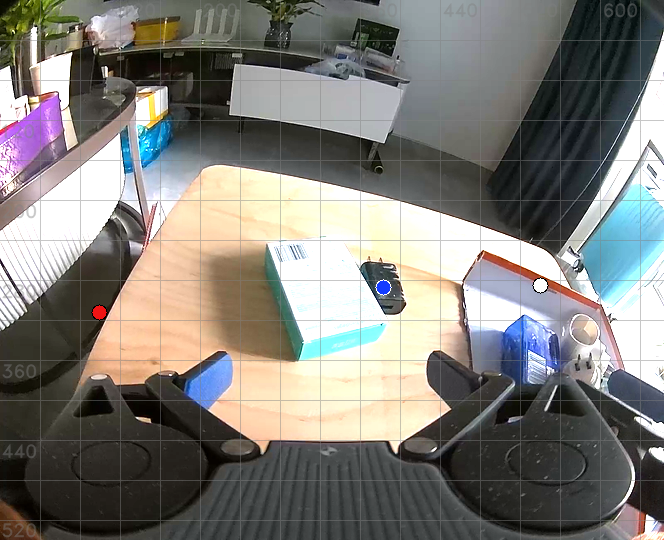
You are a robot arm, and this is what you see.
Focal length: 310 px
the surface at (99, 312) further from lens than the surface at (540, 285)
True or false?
True
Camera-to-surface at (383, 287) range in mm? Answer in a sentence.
It's 267 millimetres away.
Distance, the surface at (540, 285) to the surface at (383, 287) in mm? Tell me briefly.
Best guess: 198 millimetres.
